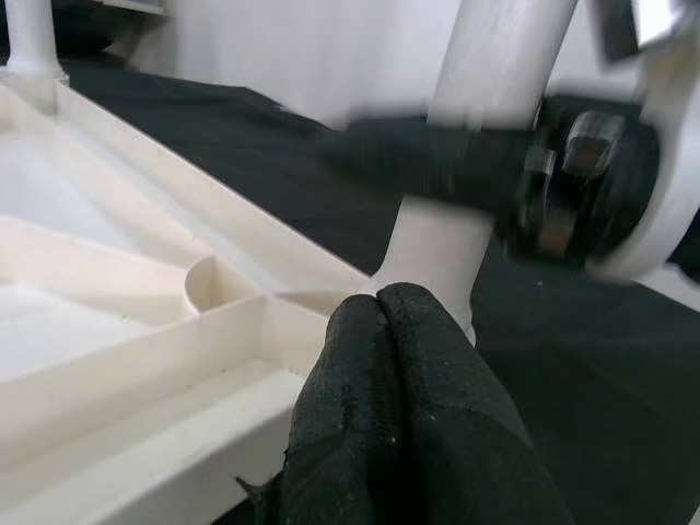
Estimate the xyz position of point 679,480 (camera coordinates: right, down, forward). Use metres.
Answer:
(0.158, 0.103, 0.214)

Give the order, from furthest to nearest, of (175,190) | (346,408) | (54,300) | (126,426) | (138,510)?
(175,190), (54,300), (126,426), (138,510), (346,408)

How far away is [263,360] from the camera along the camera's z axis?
17.7 centimetres

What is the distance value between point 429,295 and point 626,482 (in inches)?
7.37

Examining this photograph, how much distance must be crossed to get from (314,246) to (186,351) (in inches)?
3.31

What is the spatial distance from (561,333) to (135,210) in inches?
11.69

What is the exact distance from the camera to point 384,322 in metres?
0.078

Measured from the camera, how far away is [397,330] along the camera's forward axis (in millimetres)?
74

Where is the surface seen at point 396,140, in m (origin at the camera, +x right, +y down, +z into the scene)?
(0.013, -0.037, 0.129)

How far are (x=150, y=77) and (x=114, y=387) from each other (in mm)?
780

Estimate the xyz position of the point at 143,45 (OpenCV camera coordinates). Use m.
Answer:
(-0.474, -0.504, 1.001)

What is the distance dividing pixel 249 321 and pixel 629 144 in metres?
0.135

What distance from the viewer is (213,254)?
0.629ft

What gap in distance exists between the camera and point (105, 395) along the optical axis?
0.446 feet

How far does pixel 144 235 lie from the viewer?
0.243m

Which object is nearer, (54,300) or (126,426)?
(126,426)

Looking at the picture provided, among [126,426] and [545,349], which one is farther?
[545,349]

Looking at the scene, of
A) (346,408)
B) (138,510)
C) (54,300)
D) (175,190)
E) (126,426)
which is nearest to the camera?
(346,408)

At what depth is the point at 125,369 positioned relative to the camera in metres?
0.137

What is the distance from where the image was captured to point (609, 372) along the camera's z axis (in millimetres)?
292

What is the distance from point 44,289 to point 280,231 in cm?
11.0

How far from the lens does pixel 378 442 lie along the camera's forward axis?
0.187 feet

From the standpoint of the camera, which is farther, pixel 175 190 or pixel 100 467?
pixel 175 190
